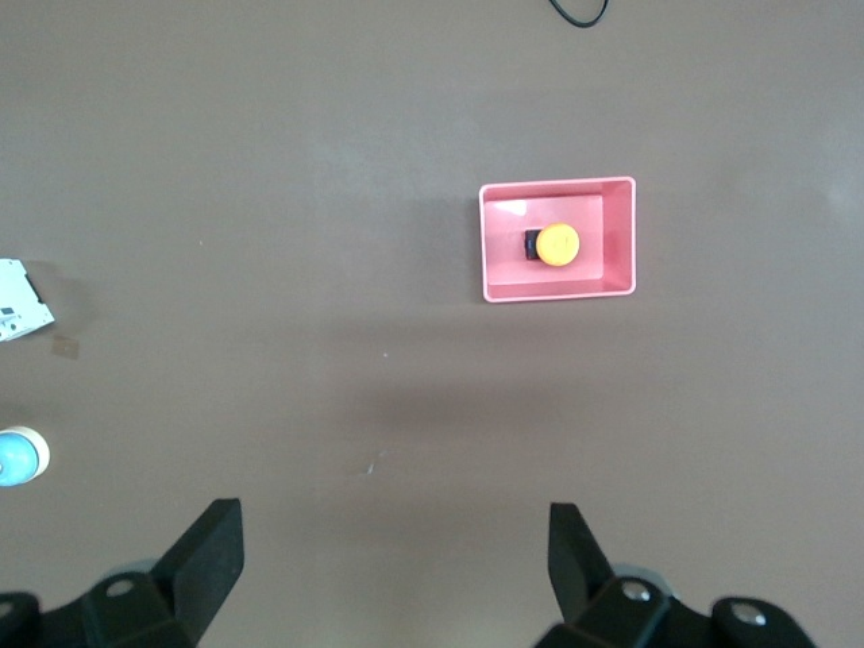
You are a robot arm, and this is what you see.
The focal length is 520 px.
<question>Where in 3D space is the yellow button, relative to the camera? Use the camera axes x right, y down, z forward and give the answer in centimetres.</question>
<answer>[11.3, -7.8, 47.4]</answer>
